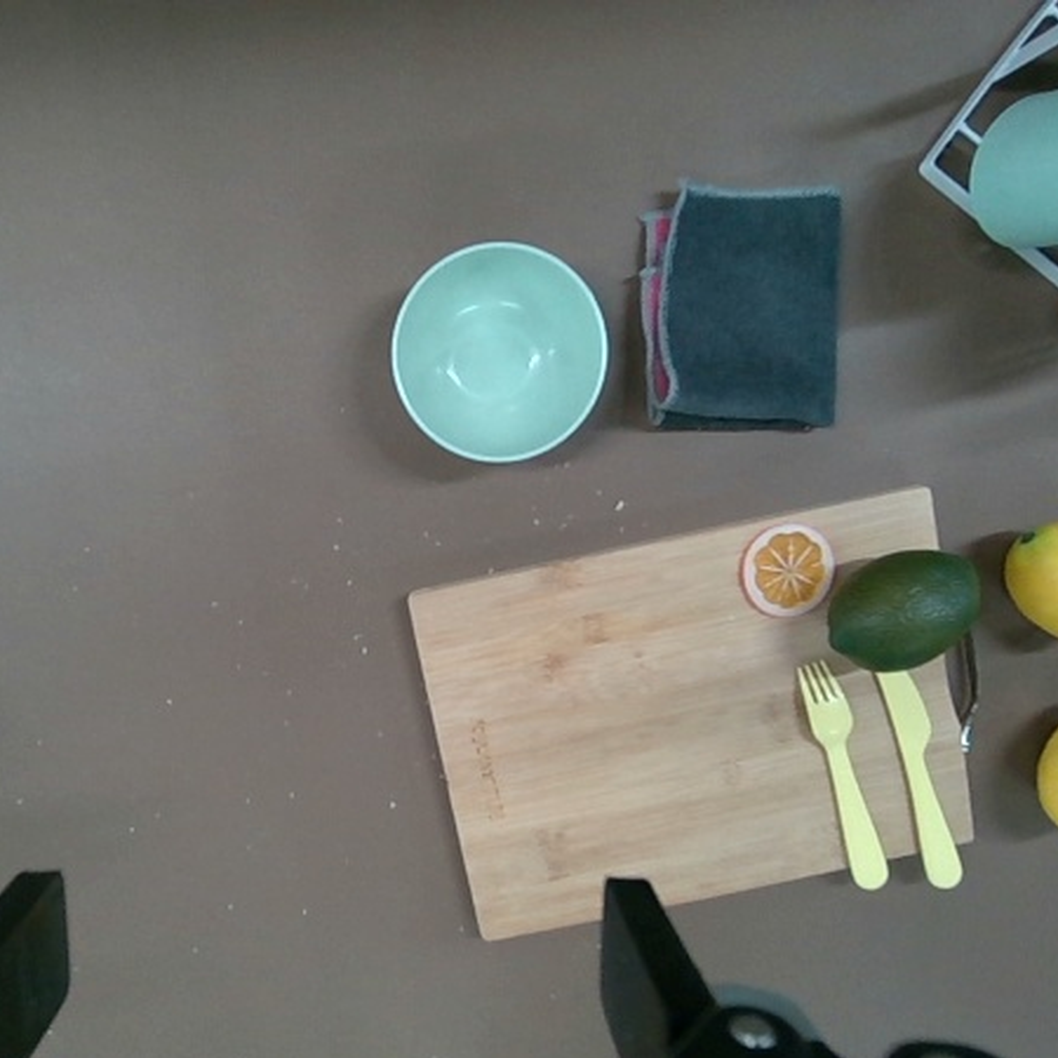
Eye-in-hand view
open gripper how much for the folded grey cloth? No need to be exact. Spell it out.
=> Twelve centimetres
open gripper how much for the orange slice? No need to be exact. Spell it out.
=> Six centimetres
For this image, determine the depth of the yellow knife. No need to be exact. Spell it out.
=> Fifty-eight centimetres
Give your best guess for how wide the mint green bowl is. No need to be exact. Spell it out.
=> Twelve centimetres
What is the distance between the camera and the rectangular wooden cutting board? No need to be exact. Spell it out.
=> Fifty-seven centimetres
